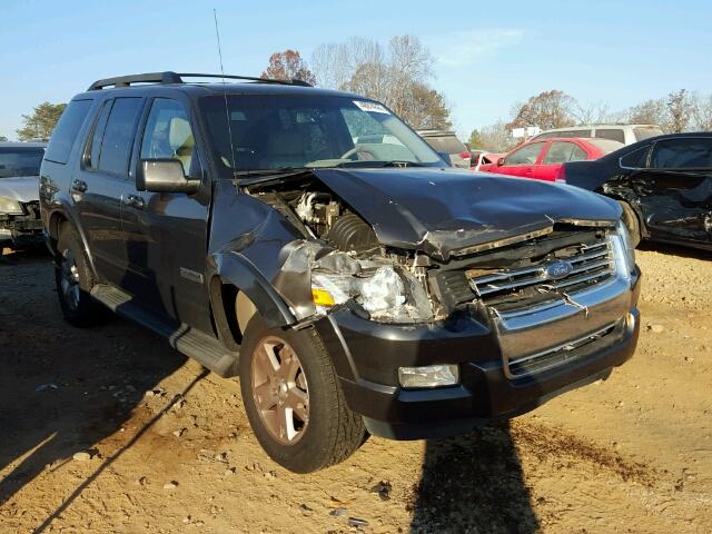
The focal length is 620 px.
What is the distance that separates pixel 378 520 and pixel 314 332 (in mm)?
879

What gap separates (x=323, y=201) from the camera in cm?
337

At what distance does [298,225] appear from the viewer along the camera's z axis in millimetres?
3053

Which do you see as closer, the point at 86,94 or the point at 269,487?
the point at 269,487

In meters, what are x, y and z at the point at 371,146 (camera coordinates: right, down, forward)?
(0.10, -0.84, 4.30)

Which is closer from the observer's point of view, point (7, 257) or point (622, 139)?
point (7, 257)

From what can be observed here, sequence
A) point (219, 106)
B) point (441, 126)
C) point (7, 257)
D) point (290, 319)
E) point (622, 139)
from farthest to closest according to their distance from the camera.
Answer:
1. point (441, 126)
2. point (622, 139)
3. point (7, 257)
4. point (219, 106)
5. point (290, 319)

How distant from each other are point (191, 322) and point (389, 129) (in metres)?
2.02

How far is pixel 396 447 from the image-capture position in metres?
3.37

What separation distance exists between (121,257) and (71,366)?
0.94 meters

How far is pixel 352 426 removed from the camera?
2881 mm

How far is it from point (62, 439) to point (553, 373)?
2703 mm

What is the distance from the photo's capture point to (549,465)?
314cm

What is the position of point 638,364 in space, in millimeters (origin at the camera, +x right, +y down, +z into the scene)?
(2028, 700, 4465)

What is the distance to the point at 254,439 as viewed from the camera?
3.51m

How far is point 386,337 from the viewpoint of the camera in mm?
2506

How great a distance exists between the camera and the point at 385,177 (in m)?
3.22

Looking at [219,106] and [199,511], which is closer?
[199,511]

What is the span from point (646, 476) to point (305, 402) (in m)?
1.71

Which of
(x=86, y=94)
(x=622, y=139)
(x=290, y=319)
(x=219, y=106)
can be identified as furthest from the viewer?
(x=622, y=139)

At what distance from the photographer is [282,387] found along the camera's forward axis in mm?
3078

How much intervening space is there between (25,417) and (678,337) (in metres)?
4.81

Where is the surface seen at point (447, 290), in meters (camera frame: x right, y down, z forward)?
(0.39, 0.10, 2.63)
